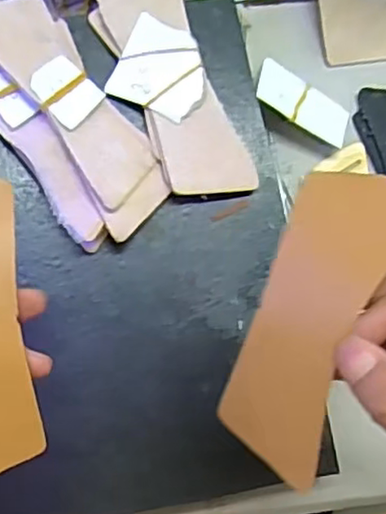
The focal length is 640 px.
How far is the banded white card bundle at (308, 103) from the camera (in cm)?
41.1
